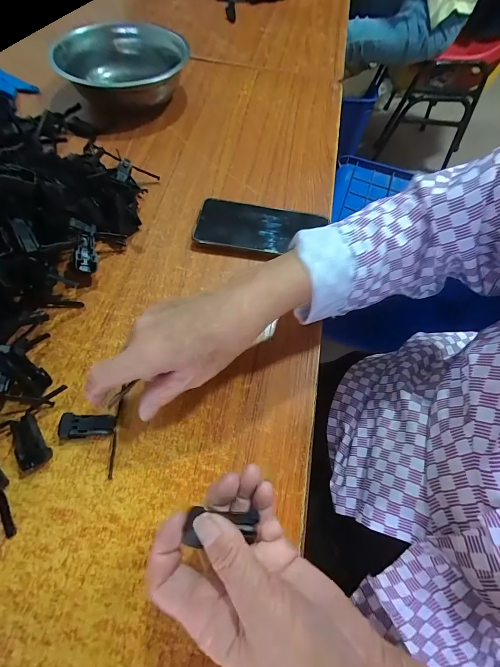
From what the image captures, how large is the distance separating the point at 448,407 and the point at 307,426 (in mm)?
120

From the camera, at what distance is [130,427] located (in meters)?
0.27

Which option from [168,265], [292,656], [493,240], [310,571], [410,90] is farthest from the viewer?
[410,90]

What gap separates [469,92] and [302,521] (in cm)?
153.5

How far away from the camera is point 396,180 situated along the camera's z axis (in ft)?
2.42

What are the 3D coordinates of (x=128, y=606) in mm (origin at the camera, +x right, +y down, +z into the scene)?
(-87, 195, 217)

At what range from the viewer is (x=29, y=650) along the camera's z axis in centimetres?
20.3

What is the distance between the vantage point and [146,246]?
36.8 cm

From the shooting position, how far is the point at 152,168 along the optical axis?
44.7 centimetres

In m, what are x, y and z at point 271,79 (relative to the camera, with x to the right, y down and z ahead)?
(0.039, -0.460, 0.549)

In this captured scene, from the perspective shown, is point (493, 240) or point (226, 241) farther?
point (226, 241)

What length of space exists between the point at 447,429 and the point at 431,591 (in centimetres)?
13.0

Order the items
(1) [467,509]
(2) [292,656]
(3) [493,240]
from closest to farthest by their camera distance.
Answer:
(2) [292,656], (1) [467,509], (3) [493,240]

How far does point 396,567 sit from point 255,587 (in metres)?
0.17

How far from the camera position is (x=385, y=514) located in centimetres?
26.4

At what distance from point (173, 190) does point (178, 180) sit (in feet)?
0.07

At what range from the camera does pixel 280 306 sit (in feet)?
0.76

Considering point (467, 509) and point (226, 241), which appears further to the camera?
point (226, 241)

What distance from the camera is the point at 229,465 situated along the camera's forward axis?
0.865 feet

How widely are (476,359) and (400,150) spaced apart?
144.0 centimetres

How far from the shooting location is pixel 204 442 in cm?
27.1

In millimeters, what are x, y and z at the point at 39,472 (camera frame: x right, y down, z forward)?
(-175, 115, 253)

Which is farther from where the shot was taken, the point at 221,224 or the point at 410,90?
the point at 410,90
